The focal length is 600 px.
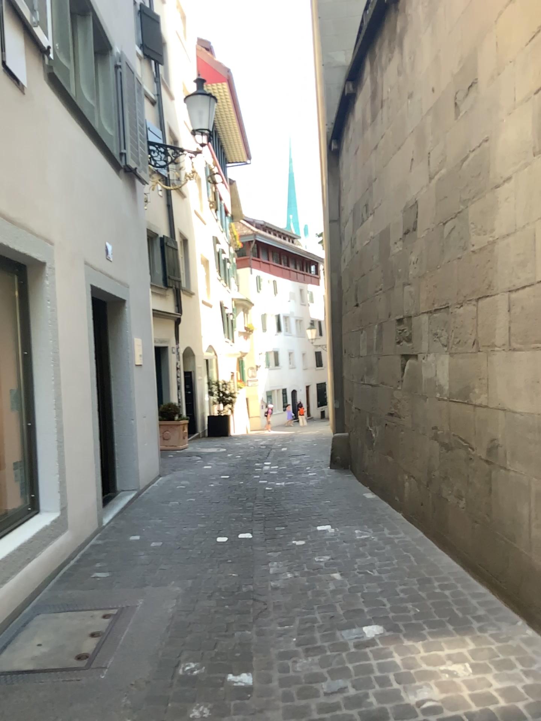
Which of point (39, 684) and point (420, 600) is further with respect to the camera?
point (420, 600)

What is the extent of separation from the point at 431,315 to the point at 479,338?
0.89m

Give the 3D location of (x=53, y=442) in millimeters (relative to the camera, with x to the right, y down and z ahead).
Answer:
(-1477, 568, 4066)

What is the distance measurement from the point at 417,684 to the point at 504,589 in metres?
0.90

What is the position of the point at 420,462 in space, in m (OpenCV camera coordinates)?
(1.10, 0.77, 4.45)

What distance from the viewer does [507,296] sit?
294cm

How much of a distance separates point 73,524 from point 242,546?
4.00 ft

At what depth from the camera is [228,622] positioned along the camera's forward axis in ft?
10.2

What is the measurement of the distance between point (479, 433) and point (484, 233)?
3.58ft

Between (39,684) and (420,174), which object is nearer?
(39,684)

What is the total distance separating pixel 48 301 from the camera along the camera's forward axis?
4.09m

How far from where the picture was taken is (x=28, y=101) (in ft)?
12.7

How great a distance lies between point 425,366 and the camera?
433 cm

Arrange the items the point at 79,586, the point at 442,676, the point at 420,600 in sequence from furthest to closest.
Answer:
the point at 79,586
the point at 420,600
the point at 442,676

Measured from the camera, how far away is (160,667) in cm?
267

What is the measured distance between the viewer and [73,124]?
195 inches

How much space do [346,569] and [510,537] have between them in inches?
47.1

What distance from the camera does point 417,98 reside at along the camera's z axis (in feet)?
14.6

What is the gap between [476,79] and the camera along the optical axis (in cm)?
332

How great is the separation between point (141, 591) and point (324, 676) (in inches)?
56.5

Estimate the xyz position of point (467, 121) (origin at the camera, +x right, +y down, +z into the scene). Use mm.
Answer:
(1124, -1360, 3438)

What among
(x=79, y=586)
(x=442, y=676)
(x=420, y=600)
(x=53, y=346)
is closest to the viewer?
(x=442, y=676)
